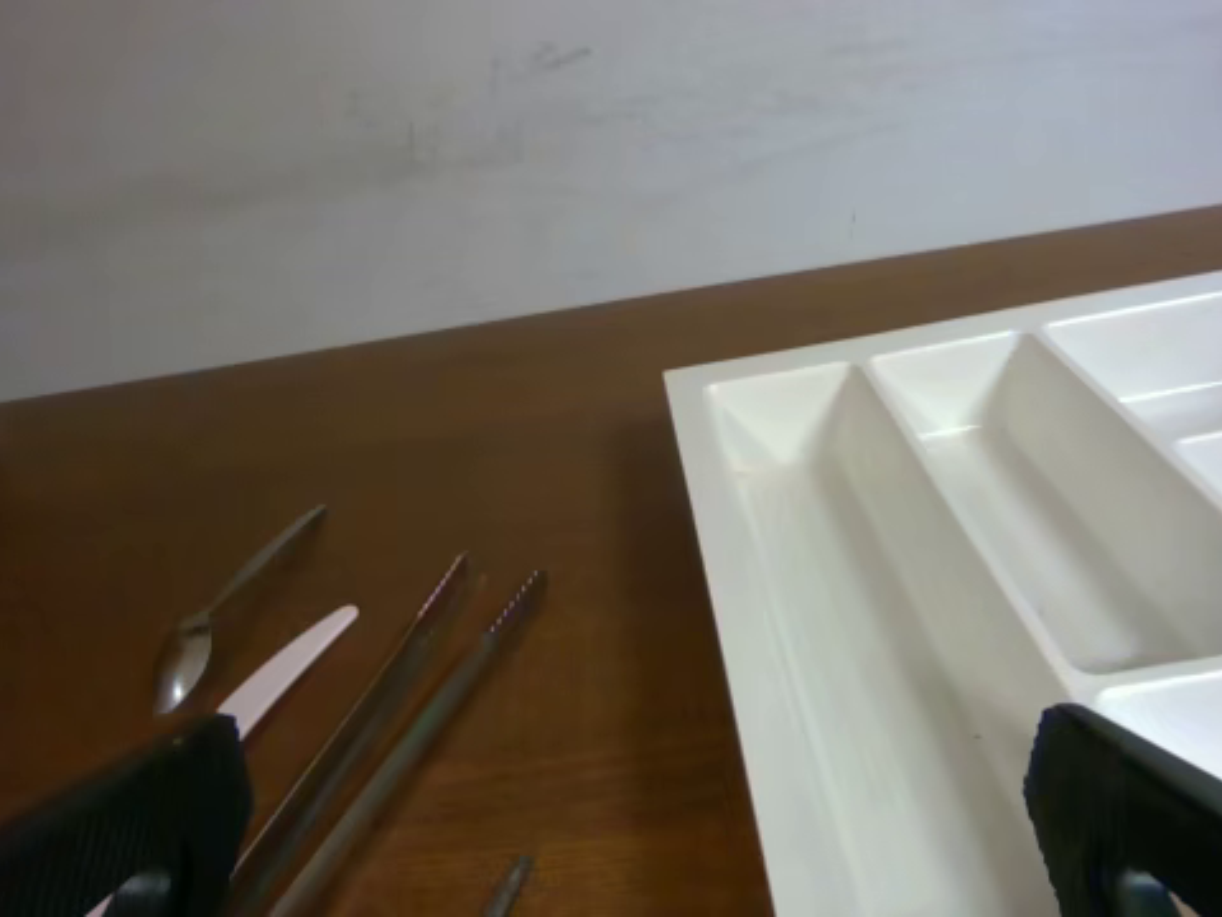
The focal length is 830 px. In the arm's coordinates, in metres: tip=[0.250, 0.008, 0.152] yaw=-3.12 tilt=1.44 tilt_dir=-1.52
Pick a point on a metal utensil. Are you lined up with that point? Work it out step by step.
Metal utensil: pixel (187, 653)
Where the gripper would land, going straight down: below the picture
Offset right in the picture ≈ -0.227 m
Offset up in the picture ≈ 0.190 m
Picture right, in the arm's axes = (cos(yaw), sin(yaw)) = (cos(-3.12), sin(-3.12)) = (-1.000, -0.022)
Picture up, in the arm's axes = (-sin(yaw), cos(yaw)) = (0.022, -1.000)
Move = offset right × picture right + offset up × picture up = -0.227 × (-1.000, -0.022) + 0.190 × (0.022, -1.000) = (0.231, -0.185) m
New position = tip + move = (0.250, 0.008) + (0.231, -0.185) = (0.481, -0.177) m
Distance to move = √(0.231² + (-0.185)²) = 0.296 m
Lined up (within 0.02 m)? 0.296 ≥ 0.02, so no
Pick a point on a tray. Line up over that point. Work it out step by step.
Tray: pixel (1090, 500)
Where the gripper would land, going straight down: below the picture
Offset right in the picture ≈ 0.168 m
Offset up in the picture ≈ 0.224 m
Picture right, in the arm's axes = (cos(yaw), sin(yaw)) = (cos(-3.12), sin(-3.12)) = (-1.000, -0.022)
Picture up, in the arm's axes = (-sin(yaw), cos(yaw)) = (0.022, -1.000)
Move = offset right × picture right + offset up × picture up = 0.168 × (-1.000, -0.022) + 0.224 × (0.022, -1.000) = (-0.163, -0.228) m
New position = tip + move = (0.250, 0.008) + (-0.163, -0.228) = (0.087, -0.220) m
Distance to move = √((-0.163)² + (-0.228)²) = 0.280 m
Lined up already (within 0.02 m)? 0.280 ≥ 0.02, so no
